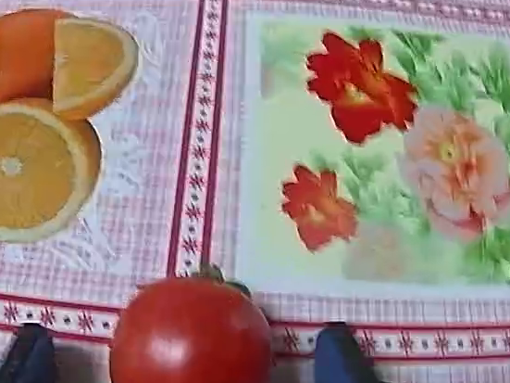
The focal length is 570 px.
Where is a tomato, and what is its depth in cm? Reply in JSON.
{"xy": [190, 351], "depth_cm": 10.4}
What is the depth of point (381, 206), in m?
0.147
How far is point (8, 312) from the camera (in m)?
0.134
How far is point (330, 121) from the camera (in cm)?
16.2
